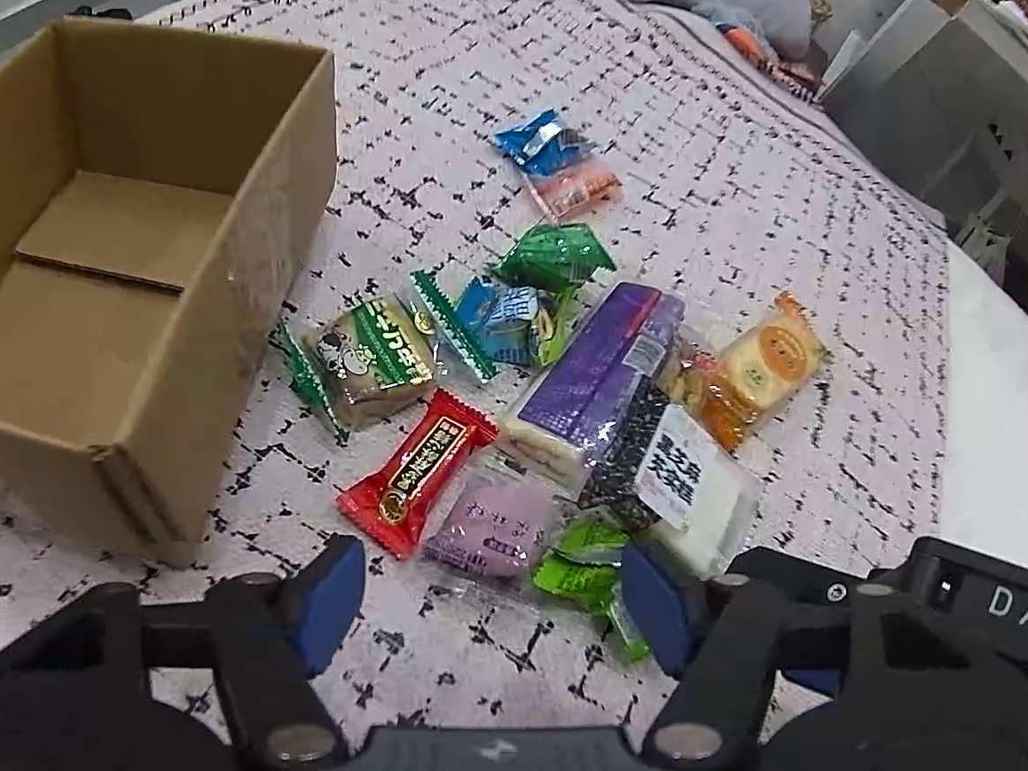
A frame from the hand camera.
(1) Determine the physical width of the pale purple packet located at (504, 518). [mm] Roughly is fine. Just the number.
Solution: 38
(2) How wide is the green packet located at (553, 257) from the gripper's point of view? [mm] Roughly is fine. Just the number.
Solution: 33
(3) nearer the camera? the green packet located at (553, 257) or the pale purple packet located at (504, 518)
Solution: pale purple packet
